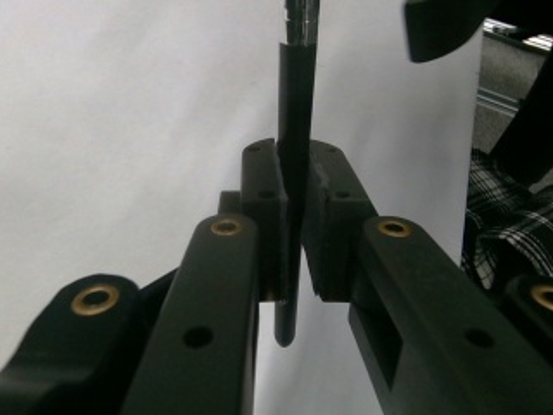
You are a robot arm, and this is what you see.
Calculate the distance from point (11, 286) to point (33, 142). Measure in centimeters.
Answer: approximately 7.8 centimeters
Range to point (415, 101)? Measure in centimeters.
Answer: approximately 25.3 centimeters
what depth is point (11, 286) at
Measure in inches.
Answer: approximately 6.3 inches
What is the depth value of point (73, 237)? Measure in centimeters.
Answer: approximately 17.4 centimeters
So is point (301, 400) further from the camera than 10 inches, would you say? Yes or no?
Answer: no
